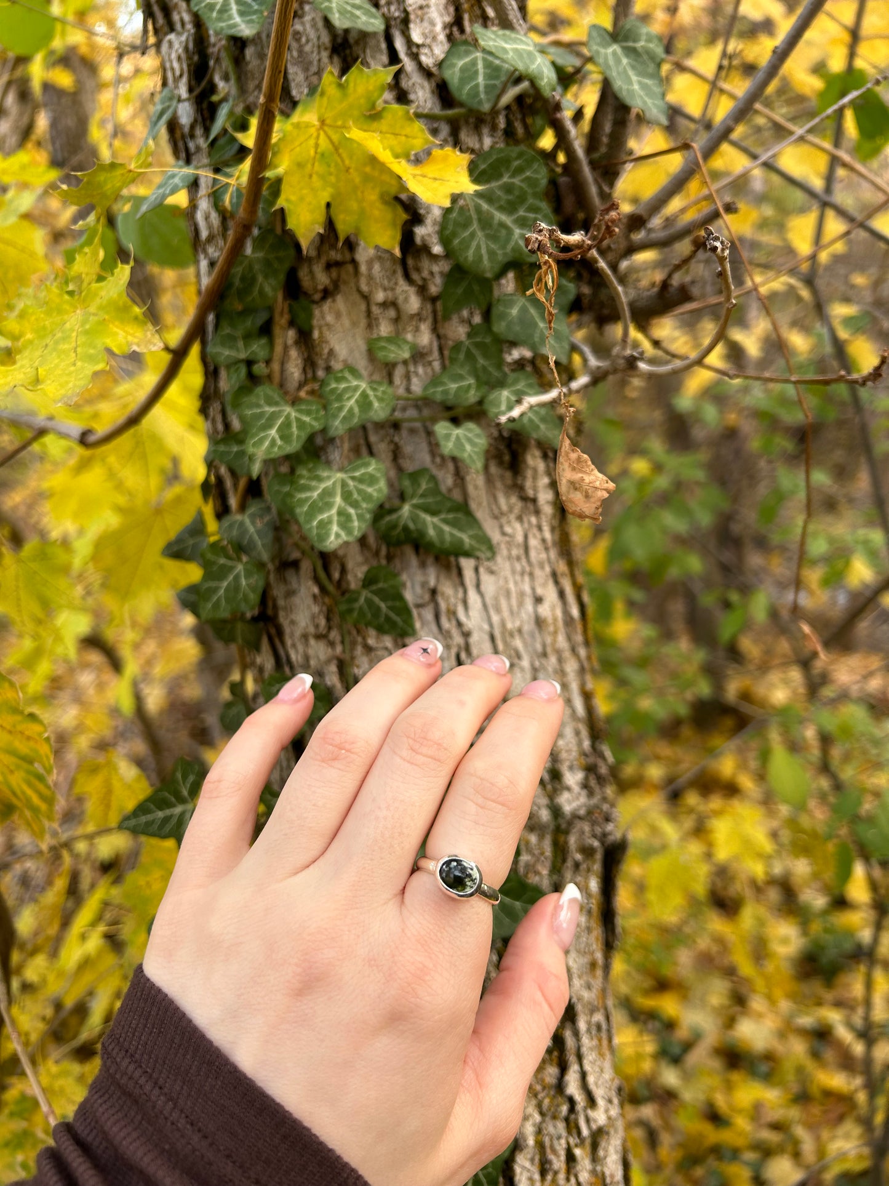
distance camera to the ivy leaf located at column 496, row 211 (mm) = 354
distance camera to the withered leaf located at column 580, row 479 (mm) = 280
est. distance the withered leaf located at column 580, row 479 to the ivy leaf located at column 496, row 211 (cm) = 14
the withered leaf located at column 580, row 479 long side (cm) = 4
